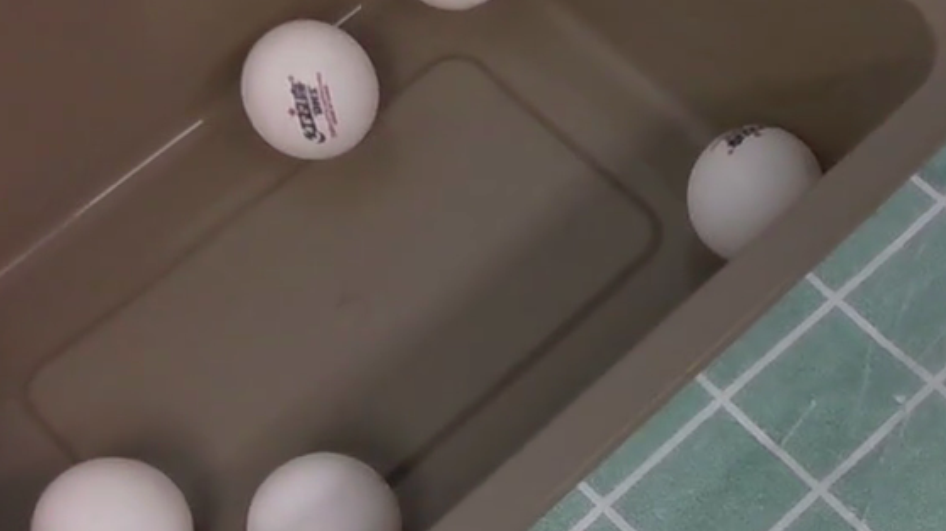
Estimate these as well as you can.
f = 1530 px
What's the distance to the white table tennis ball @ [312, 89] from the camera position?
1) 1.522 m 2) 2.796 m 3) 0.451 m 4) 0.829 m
3)
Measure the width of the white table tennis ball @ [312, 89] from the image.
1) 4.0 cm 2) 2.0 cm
1)
